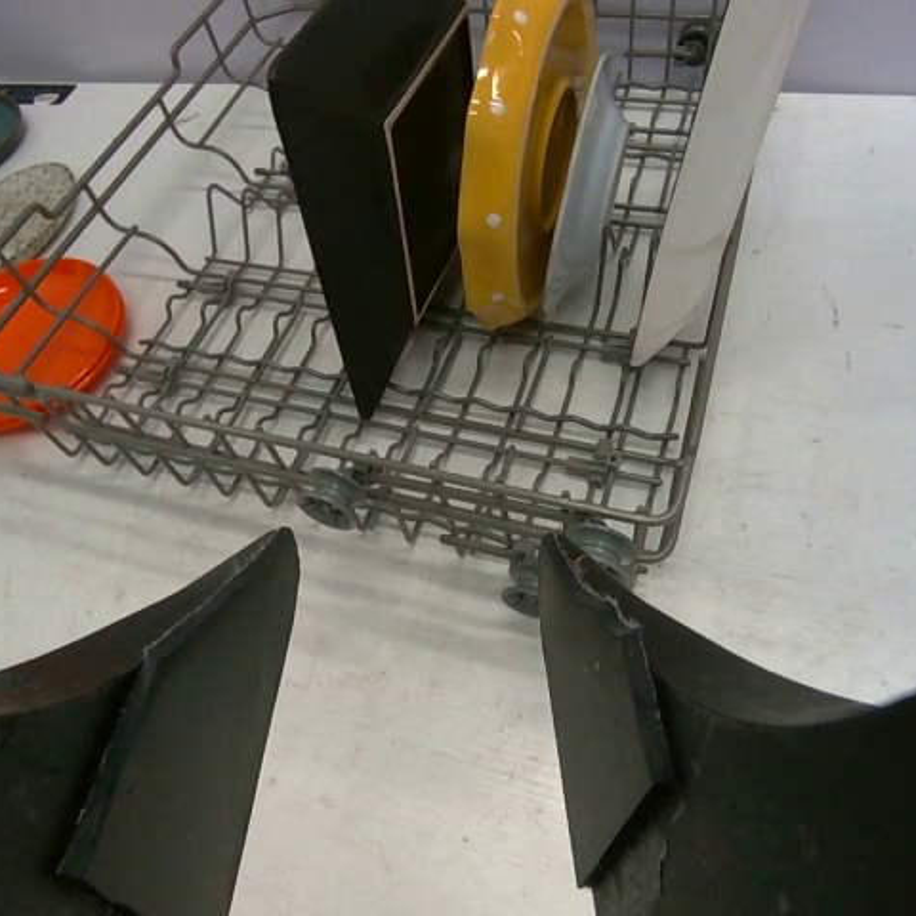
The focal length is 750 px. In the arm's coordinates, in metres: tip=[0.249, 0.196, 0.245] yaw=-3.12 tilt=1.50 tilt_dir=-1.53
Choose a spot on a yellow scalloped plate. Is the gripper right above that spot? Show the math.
Yellow scalloped plate: at (537, 62)
Spot straight below the gripper: (524, 794)
Gap right in the picture ≈ 0.036 m
Gap up in the picture ≈ 0.270 m
Picture right, in the arm's axes = (cos(yaw), sin(yaw)) = (cos(-3.12), sin(-3.12)) = (-1.000, -0.022)
Picture up, in the arm's axes = (-sin(yaw), cos(yaw)) = (0.022, -1.000)
Move = gap right · picture right + gap up · picture up = 0.036 · (-1.000, -0.022) + 0.270 · (0.022, -1.000) = (-0.030, -0.271) m
Target = tip + move = (0.249, 0.196) + (-0.030, -0.271) = (0.219, -0.075) m
Distance to move = √((-0.030)² + (-0.271)²) = 0.273 m
Lined up (within 0.02 m)? 0.273 ≥ 0.02, so no
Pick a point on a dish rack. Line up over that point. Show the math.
Dish rack: at (508, 437)
Spot straight below the gripper: (524, 794)
Gap right in the picture ≈ 0.000 m
Gap up in the picture ≈ 0.192 m
Picture right, in the arm's axes = (cos(yaw), sin(yaw)) = (cos(-3.12), sin(-3.12)) = (-1.000, -0.022)
Picture up, in the arm's axes = (-sin(yaw), cos(yaw)) = (0.022, -1.000)
Move = gap right · picture right + gap up · picture up = 0.000 · (-1.000, -0.022) + 0.192 · (0.022, -1.000) = (0.004, -0.192) m
Target = tip + move = (0.249, 0.196) + (0.004, -0.192) = (0.253, 0.004) m
Distance to move = √(0.004² + (-0.192)²) = 0.192 m
Lined up to begin with (within 0.02 m)? 0.192 ≥ 0.02, so no
